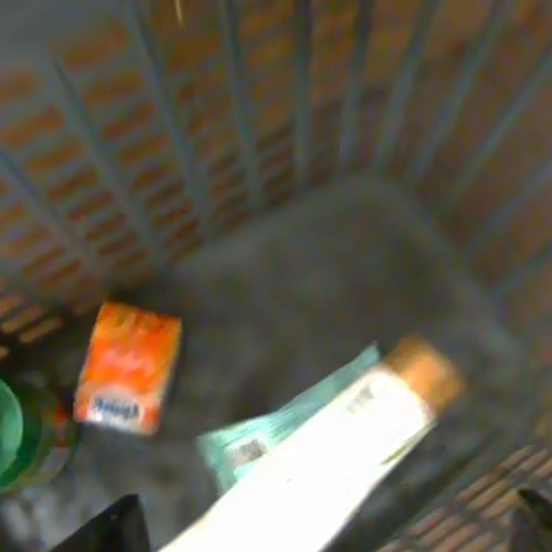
Operator: The orange box at [136, 340] — how wide is it in reality? Roughly is fine. Spell it out.
Robot: five centimetres
Operator: Can you tell how far the pale green packet at [234, 446] is from the camera? Roughly is fine. Spell it out.
Robot: thirty-six centimetres
Operator: Can you estimate how long the orange box at [136, 340] is? Roughly is fine. Spell it out.
Robot: seven centimetres
